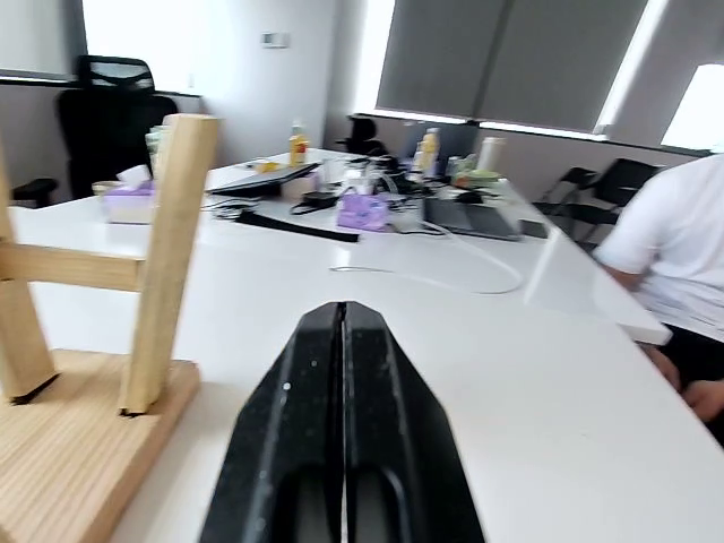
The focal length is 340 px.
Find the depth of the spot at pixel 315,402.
Looks like 0.061 m.
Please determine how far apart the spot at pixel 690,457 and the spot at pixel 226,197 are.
Looks like 0.959 m.
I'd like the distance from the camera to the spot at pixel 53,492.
The depth is 0.203 m.
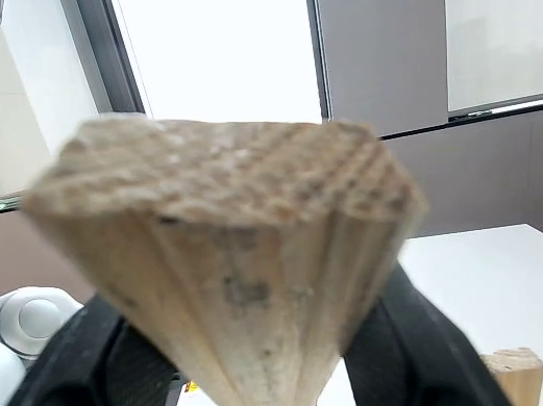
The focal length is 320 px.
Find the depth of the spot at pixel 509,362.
Looks like 0.216 m.
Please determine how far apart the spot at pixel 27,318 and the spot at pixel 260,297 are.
Looks like 0.323 m.
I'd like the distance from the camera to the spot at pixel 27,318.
The depth is 0.276 m.
